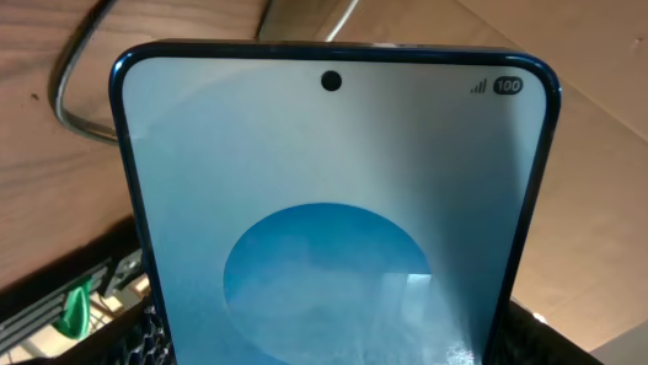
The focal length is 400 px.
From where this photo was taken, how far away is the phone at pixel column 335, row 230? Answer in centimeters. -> 8 centimeters
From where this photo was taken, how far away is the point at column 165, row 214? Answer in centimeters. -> 8 centimeters
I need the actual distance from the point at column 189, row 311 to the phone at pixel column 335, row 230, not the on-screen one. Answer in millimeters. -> 37 millimeters
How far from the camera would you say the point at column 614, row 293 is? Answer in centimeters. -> 82 centimeters
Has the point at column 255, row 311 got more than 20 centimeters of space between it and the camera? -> No
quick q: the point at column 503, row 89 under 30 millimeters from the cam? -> No
